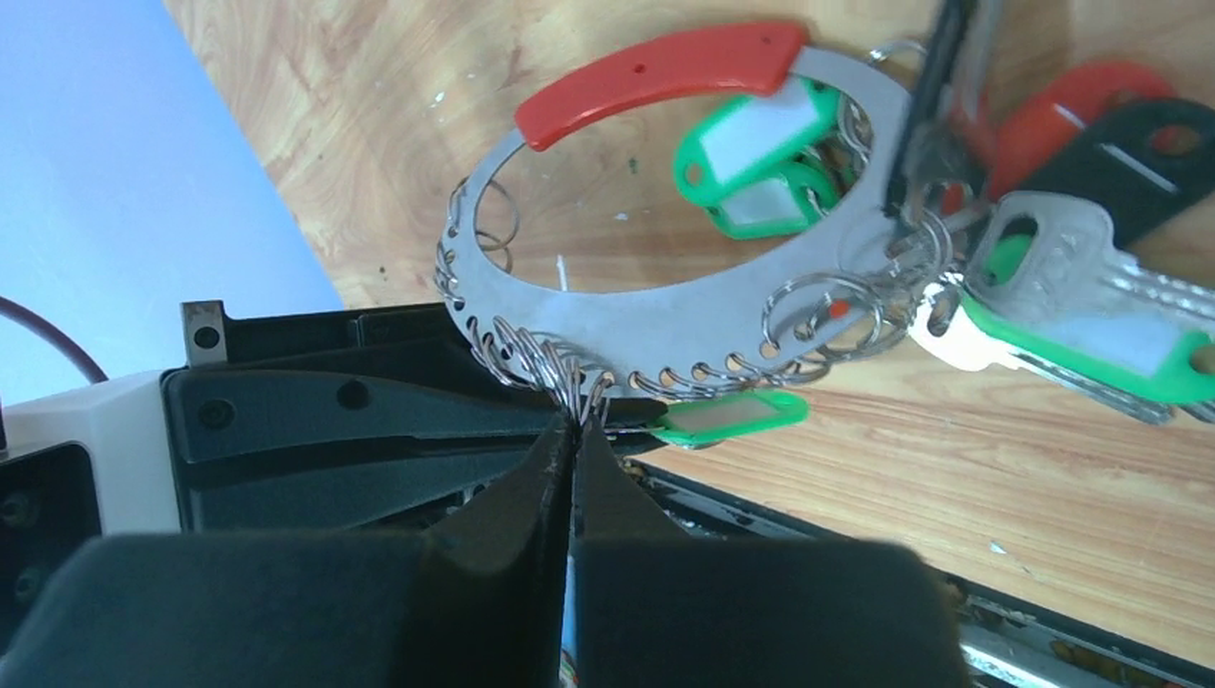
If the green tag @ 761,129 tows the key @ 1073,275 behind it, which way is the pair heading in the image, right or left? Answer in JSON.
Answer: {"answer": "left"}
In a y-up frame laid over the photo, is the y component of the offset vector from the green tag @ 761,129 toward the key @ 1073,275 negative or positive? Answer in JSON.
Answer: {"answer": "negative"}
Counting objects from the left edge of the photo, would the key @ 1073,275 be counted before the green tag @ 761,129? Answer in JSON.
Answer: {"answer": "no"}
